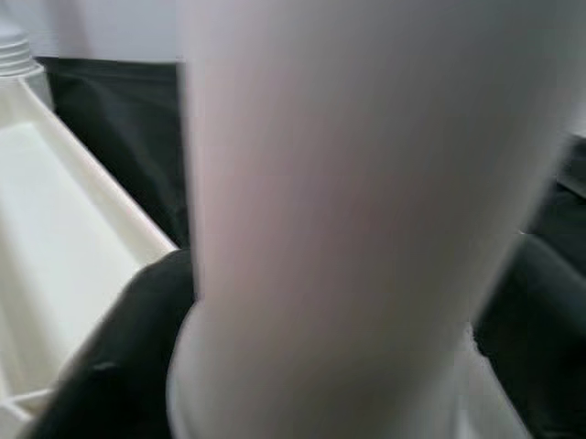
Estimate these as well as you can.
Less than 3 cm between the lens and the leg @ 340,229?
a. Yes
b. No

b

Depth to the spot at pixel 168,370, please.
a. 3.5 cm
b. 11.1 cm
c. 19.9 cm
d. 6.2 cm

d

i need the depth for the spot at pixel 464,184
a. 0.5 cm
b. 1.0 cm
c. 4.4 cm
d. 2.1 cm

c

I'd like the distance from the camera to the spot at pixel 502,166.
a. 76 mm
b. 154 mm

a

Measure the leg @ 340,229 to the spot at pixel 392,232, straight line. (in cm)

0.6 cm.

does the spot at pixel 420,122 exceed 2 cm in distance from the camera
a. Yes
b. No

a

